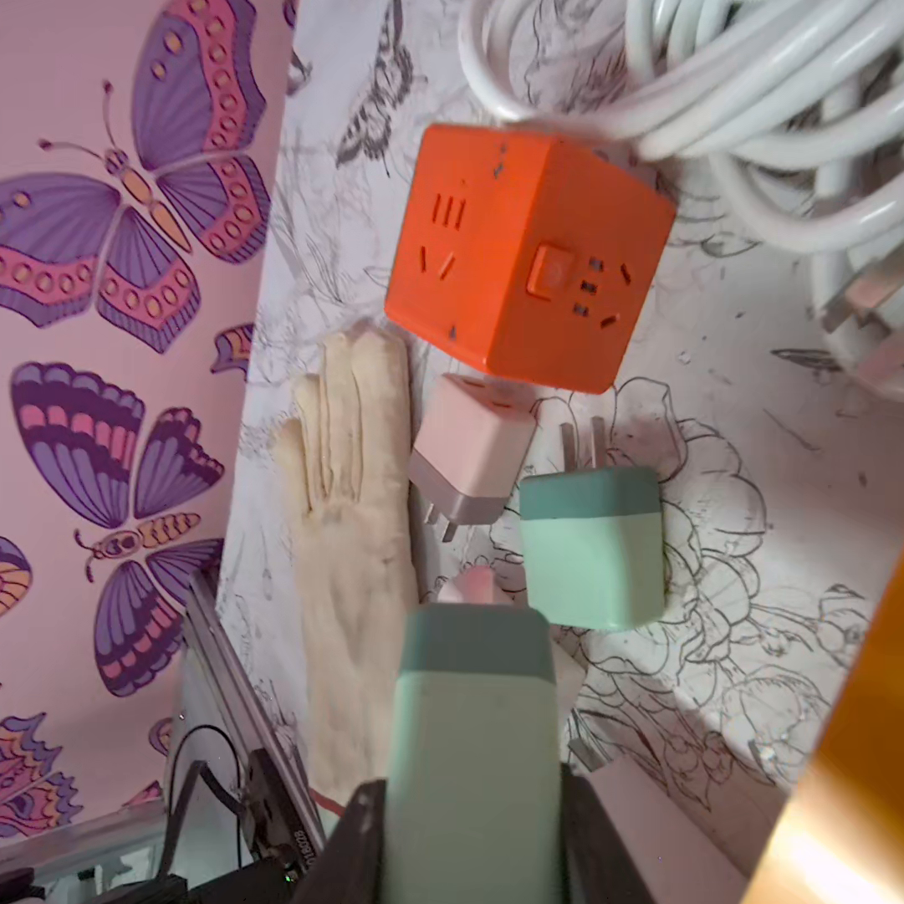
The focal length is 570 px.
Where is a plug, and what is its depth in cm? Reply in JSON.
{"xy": [592, 513], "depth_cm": 17.0}
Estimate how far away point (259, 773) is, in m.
0.414
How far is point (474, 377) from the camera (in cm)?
25.2
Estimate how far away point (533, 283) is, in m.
0.153
